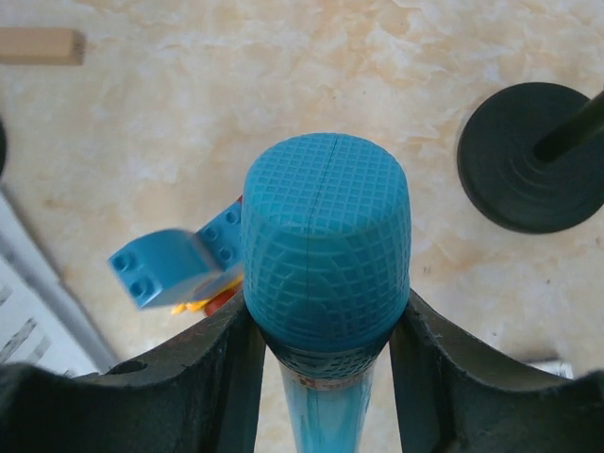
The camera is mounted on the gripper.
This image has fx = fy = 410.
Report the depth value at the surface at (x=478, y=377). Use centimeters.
6.2 cm
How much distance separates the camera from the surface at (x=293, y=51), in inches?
13.1 in
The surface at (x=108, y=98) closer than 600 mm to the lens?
yes
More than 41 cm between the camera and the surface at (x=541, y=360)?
no
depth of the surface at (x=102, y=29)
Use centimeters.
36.4 cm
